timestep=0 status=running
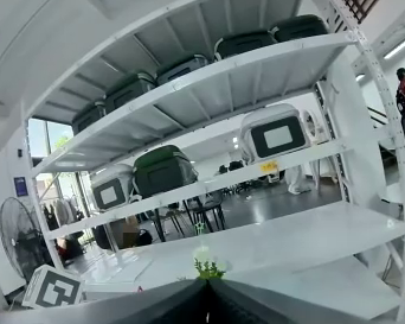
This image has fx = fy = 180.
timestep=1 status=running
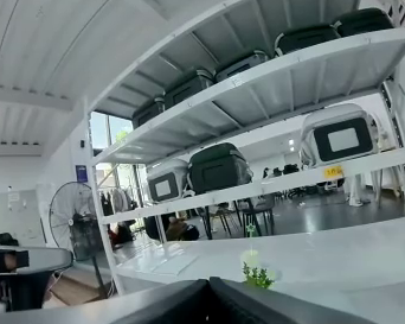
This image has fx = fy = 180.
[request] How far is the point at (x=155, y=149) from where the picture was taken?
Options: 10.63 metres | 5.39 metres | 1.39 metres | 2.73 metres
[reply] 1.39 metres
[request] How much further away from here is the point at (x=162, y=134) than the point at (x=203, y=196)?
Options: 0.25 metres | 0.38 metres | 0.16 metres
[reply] 0.38 metres
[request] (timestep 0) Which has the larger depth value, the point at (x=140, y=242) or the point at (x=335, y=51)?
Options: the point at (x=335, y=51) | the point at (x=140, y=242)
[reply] the point at (x=140, y=242)
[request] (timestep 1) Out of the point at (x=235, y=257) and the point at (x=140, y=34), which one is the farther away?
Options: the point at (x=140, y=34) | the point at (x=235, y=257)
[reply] the point at (x=140, y=34)
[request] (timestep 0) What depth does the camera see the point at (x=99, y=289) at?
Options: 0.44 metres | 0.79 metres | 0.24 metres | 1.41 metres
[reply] 0.79 metres
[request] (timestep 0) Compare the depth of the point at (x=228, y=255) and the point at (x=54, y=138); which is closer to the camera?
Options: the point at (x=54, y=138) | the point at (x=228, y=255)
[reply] the point at (x=228, y=255)
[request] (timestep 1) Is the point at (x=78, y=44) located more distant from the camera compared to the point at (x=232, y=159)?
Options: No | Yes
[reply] Yes
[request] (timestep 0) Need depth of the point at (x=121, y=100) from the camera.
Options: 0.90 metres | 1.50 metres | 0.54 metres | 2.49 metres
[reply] 0.90 metres
